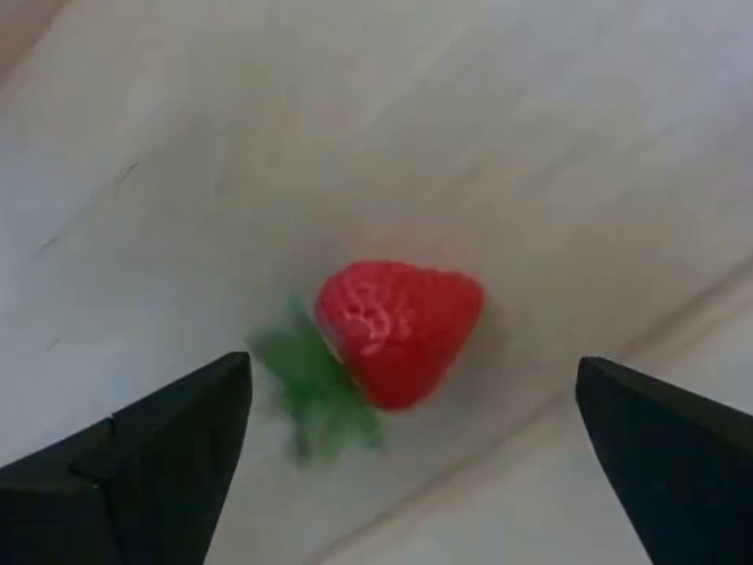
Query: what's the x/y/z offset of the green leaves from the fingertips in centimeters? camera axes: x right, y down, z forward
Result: (-2.5, 0.3, 1.6)
